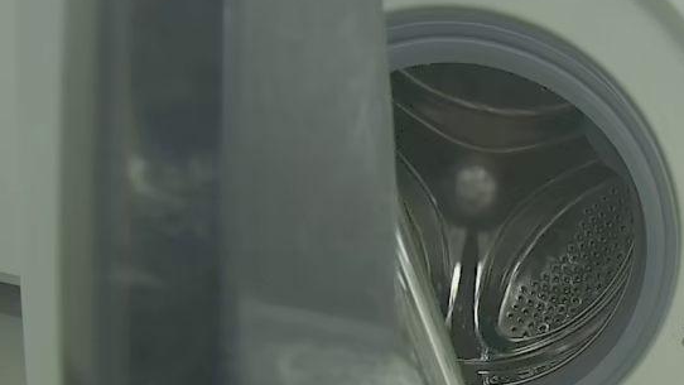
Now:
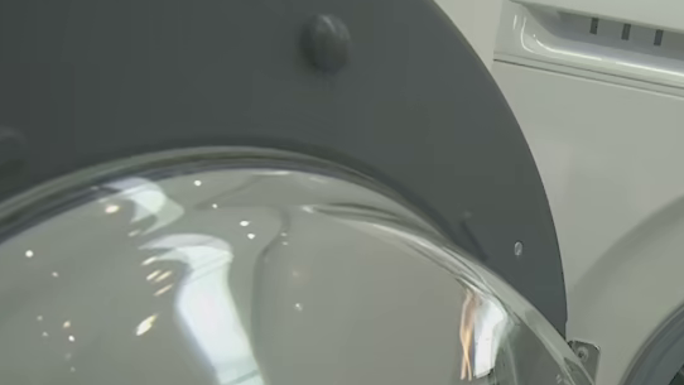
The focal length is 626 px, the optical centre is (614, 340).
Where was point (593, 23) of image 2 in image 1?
out of view
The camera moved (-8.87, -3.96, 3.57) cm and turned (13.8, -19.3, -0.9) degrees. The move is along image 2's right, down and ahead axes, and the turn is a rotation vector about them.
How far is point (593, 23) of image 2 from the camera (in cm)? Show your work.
Match in image 1: out of view, so can't triangulate
Estimated depth ≈ 39.4 cm
